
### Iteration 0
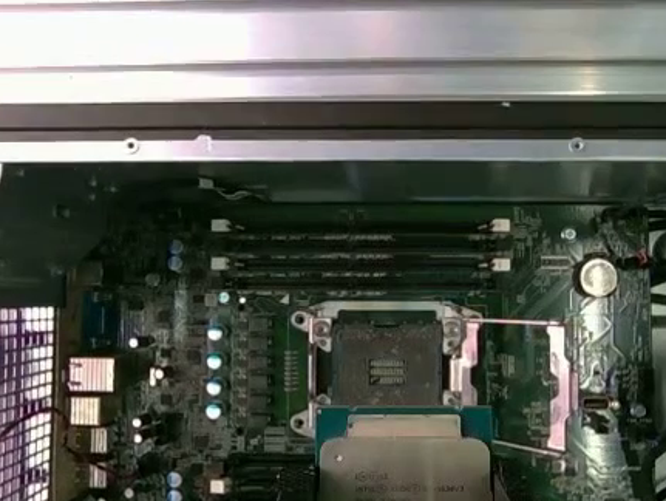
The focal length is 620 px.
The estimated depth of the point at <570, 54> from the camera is 35 centimeters.

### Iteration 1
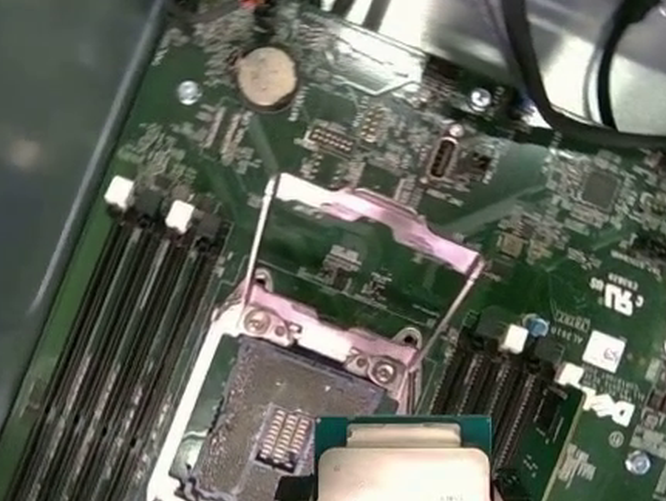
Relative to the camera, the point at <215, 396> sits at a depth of 21 centimeters.
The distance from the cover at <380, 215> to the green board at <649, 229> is 10 centimeters.

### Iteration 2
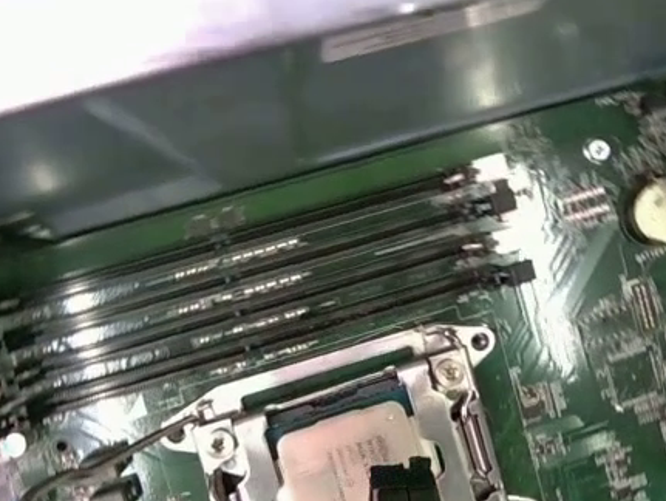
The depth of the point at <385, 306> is 18 centimeters.
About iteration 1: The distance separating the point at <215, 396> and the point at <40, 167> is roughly 9 centimeters.
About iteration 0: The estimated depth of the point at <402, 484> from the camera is 15 centimeters.
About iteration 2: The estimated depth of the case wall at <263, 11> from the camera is 3 centimeters.
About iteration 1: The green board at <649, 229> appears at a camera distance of 21 centimeters.
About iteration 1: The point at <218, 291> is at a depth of 21 centimeters.
